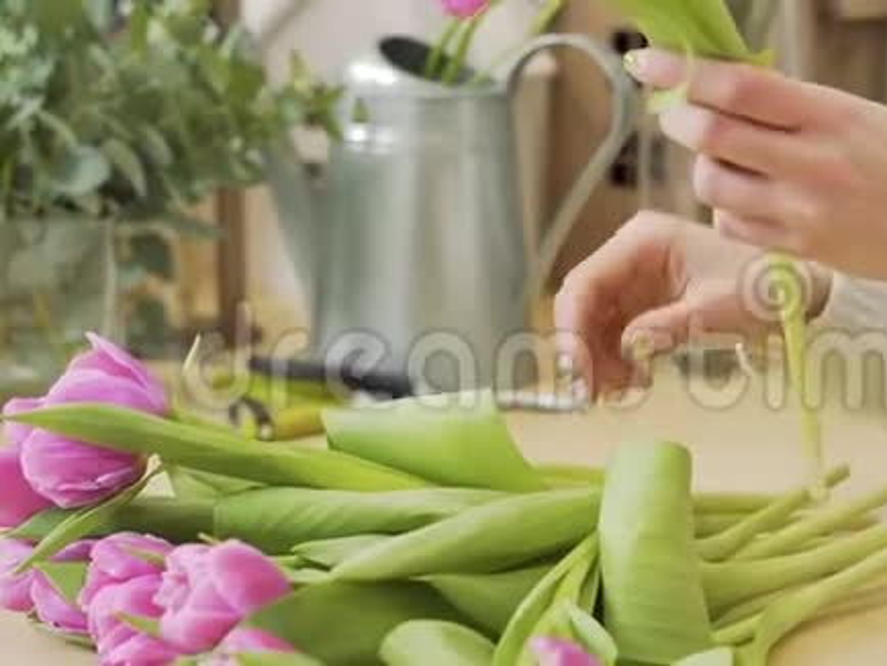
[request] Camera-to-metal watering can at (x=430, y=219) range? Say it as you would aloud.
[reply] One hundred sixty-eight centimetres
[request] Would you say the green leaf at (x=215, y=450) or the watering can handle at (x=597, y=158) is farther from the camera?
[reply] The watering can handle
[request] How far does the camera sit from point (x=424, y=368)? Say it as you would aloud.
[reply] One hundred sixty-seven centimetres
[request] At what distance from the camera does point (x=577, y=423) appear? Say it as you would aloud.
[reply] One hundred sixty-one centimetres
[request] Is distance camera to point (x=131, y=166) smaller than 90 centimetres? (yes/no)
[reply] No
